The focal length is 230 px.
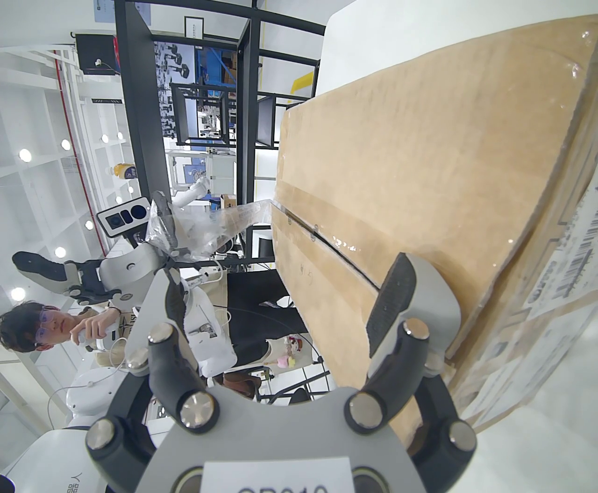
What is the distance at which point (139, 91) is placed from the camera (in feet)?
2.05

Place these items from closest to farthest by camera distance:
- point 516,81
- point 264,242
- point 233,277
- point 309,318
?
point 516,81 < point 309,318 < point 233,277 < point 264,242

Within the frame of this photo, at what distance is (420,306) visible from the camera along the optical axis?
0.249ft

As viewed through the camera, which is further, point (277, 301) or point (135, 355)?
point (277, 301)

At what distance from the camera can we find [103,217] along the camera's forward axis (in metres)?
0.27

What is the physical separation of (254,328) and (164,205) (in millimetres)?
837

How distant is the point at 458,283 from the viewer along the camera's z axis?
3.39 inches

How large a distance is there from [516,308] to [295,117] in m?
0.24

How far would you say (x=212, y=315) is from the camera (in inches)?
15.00

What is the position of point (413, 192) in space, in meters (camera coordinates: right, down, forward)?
(0.057, -0.026, 0.105)

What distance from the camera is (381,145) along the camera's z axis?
0.12 m

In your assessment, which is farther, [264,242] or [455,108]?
[264,242]

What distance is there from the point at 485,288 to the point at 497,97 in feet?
0.21

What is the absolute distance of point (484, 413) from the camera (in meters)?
0.13

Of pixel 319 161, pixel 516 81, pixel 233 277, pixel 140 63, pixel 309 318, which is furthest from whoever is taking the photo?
pixel 233 277

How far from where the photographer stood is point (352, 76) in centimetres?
41.2

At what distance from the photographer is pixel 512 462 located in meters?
0.20

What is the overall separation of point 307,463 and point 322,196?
0.17 meters

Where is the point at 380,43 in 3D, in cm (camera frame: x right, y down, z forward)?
(14.1, -32.9, 33.4)

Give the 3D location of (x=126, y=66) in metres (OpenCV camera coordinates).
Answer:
(-0.433, -0.481, 0.545)

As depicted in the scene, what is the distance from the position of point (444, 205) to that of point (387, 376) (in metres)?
0.07

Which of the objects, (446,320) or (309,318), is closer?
(446,320)
